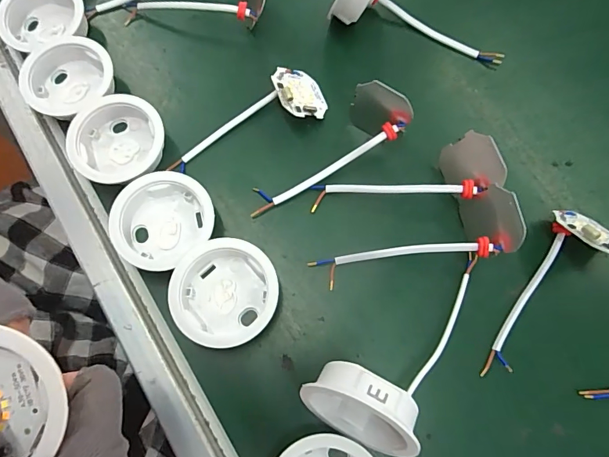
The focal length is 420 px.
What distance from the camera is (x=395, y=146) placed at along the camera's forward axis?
342 mm

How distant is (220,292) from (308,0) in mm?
279

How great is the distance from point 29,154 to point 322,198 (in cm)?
23.7

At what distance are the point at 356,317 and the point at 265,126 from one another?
0.171m

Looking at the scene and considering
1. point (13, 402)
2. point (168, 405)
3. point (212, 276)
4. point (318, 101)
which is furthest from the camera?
point (318, 101)

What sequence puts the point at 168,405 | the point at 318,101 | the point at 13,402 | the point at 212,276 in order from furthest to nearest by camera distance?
the point at 318,101 → the point at 212,276 → the point at 168,405 → the point at 13,402

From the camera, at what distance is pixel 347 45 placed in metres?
0.373

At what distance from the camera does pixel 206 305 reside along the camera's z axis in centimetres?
29.8

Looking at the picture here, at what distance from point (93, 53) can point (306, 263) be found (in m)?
0.248

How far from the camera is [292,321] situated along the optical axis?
0.298 meters

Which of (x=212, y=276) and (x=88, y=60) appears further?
(x=88, y=60)

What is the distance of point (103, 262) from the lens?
301 mm

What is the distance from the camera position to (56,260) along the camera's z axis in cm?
42.7

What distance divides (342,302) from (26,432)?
0.640ft

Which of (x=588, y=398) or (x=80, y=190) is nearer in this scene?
(x=588, y=398)

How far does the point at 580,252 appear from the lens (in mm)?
314

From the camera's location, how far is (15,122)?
1.105ft

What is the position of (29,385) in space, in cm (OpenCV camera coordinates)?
(-11.6, 6.7, 17.6)

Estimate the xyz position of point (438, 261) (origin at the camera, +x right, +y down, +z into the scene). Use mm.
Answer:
(100, 25, 312)

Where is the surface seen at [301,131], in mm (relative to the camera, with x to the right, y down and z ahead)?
(-3, -80, 346)

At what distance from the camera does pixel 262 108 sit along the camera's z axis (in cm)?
34.8

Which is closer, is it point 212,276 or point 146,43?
point 212,276

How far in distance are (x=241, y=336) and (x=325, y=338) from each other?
0.061 metres
